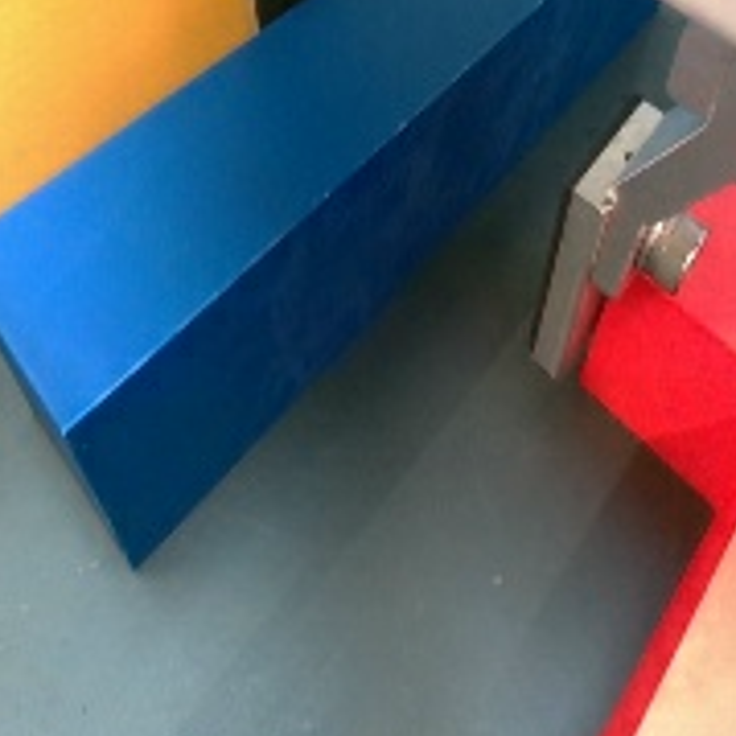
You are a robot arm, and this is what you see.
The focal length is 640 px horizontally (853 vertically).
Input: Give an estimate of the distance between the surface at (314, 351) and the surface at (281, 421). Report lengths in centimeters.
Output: Approx. 1.3 cm.
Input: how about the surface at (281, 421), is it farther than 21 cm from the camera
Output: No.
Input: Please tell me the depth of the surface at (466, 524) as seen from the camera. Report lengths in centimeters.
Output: Approx. 12.2 cm.
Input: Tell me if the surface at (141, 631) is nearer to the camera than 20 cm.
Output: Yes.
